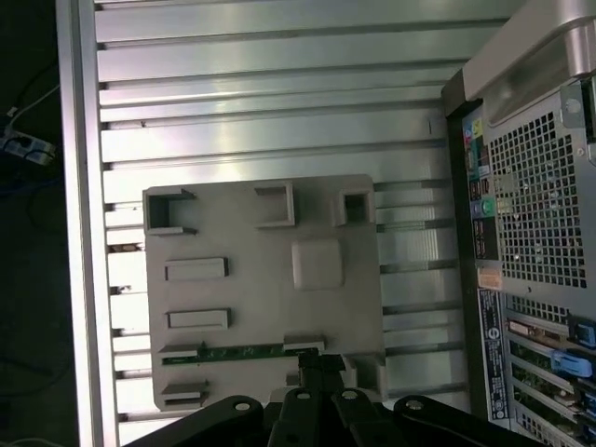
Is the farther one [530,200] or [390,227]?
[390,227]

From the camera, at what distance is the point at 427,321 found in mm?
354

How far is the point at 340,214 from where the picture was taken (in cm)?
31.2

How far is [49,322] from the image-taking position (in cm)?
113.9

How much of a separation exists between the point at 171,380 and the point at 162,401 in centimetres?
2.4

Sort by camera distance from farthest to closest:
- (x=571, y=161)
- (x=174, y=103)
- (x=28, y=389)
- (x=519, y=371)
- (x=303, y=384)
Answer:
(x=28, y=389)
(x=174, y=103)
(x=519, y=371)
(x=571, y=161)
(x=303, y=384)

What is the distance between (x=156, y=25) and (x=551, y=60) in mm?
337

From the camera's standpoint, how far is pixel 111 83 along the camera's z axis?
1.175ft

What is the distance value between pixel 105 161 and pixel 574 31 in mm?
372

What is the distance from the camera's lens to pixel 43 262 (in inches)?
45.06

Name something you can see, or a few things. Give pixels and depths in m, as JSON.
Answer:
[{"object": "ram", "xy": [242, 352], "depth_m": 0.327}, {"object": "fixture", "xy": [251, 294], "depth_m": 0.343}]

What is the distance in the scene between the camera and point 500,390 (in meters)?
0.335

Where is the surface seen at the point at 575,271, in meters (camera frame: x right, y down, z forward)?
(0.171, 0.026, 0.223)

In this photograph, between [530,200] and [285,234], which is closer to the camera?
[530,200]

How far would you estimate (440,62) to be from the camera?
0.364m

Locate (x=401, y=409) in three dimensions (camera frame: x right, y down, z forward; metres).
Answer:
(0.031, 0.053, 0.108)

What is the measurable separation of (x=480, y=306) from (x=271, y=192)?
21.9 centimetres

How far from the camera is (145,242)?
344 mm
